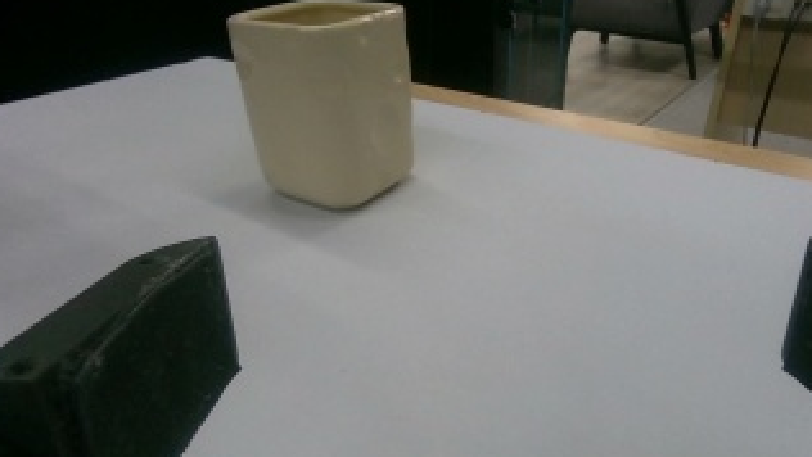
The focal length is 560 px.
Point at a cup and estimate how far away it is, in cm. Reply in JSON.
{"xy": [319, 52], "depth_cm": 28.9}
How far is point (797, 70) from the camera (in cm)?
135.8
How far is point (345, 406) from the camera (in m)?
0.215
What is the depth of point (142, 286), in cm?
7.2
